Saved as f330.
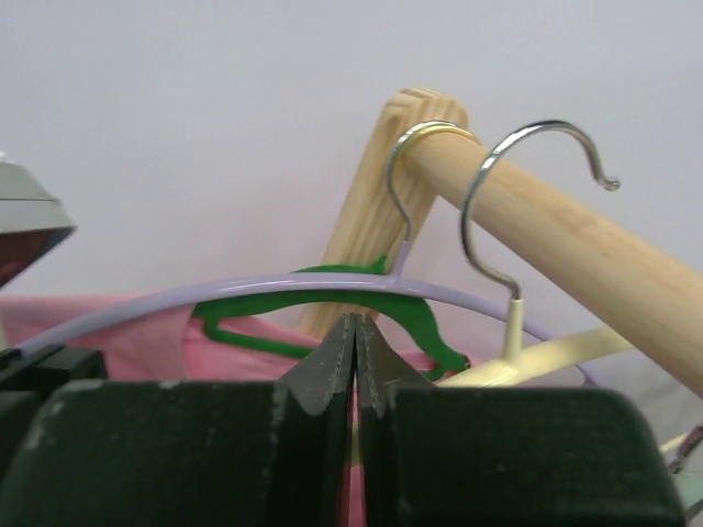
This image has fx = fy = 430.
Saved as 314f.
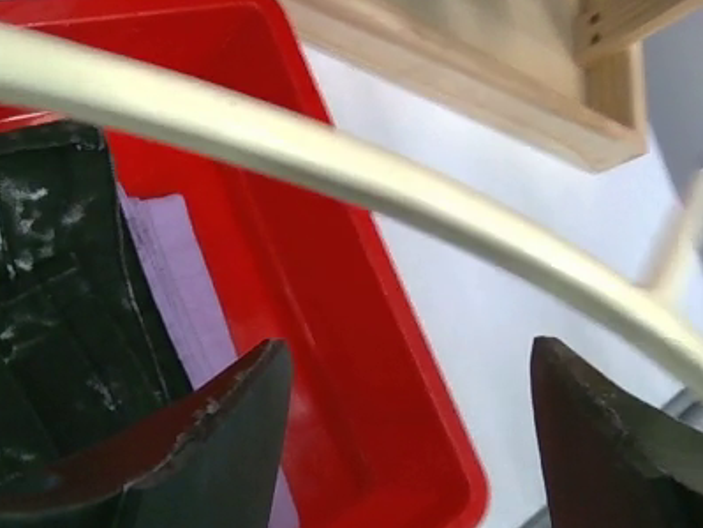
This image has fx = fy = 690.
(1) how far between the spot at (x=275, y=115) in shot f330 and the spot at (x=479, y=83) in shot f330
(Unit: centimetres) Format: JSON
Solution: {"value_cm": 15.3}
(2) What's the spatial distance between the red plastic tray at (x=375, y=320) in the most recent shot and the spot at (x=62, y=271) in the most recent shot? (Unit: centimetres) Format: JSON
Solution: {"value_cm": 15.6}
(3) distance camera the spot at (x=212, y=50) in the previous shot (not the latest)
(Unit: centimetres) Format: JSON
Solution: {"value_cm": 31.7}
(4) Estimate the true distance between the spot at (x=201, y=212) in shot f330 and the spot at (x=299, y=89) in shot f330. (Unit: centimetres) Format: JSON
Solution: {"value_cm": 12.2}
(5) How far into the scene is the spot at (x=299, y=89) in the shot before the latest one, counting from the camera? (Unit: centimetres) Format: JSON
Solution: {"value_cm": 32.5}
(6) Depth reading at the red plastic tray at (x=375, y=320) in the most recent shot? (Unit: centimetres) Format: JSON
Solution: {"value_cm": 35.5}
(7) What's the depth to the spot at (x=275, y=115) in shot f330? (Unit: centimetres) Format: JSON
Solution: {"value_cm": 33.2}
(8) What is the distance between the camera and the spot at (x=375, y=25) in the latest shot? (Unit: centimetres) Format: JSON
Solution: {"value_cm": 42.5}
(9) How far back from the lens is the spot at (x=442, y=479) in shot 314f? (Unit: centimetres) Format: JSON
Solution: {"value_cm": 35.5}
